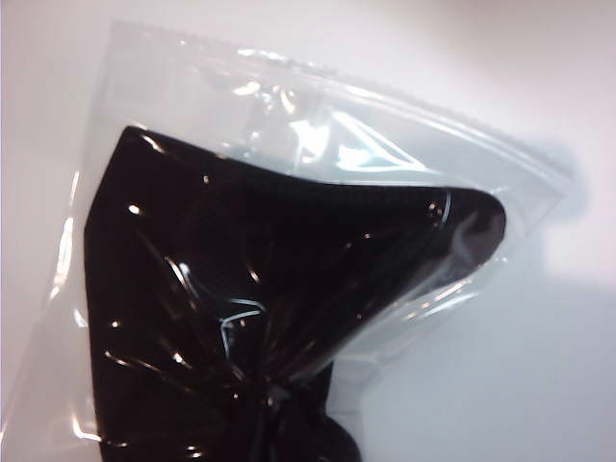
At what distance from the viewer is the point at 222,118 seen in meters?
0.155

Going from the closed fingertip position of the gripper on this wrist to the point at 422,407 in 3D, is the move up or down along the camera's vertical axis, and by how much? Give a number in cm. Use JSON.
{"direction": "down", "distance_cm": 1.9}

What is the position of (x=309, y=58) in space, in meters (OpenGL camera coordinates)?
(-0.001, 0.057, -0.147)

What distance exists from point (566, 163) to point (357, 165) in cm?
6.2

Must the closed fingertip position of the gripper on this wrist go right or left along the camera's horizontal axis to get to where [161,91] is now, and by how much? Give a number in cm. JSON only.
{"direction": "left", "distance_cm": 4.6}

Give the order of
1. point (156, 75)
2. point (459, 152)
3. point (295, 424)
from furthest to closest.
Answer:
point (156, 75) → point (459, 152) → point (295, 424)

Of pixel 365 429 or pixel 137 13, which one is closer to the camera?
pixel 365 429

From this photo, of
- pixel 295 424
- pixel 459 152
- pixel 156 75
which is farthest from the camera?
pixel 156 75

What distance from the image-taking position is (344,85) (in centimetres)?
14.3

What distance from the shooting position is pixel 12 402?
0.163 meters

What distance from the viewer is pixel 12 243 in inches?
6.75

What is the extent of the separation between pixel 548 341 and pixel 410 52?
0.322 ft

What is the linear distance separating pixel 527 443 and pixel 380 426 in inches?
1.71

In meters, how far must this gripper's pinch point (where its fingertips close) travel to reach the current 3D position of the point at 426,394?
0.062

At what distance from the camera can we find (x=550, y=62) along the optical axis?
0.431ft

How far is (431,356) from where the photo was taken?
0.137m

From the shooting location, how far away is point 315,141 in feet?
0.474

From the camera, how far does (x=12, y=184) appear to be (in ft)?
0.565

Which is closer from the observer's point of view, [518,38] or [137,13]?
[518,38]

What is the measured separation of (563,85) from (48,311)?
192 mm

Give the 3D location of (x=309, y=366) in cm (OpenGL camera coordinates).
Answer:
(-0.1, -3.1, -9.9)

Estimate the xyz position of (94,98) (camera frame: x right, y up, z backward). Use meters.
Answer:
(-0.082, 0.049, -0.165)

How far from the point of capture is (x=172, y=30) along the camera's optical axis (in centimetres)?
15.8

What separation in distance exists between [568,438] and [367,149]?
10.5cm

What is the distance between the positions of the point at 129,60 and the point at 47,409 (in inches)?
5.17

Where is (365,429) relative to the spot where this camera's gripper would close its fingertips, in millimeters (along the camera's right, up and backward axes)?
(25, -27, -45)
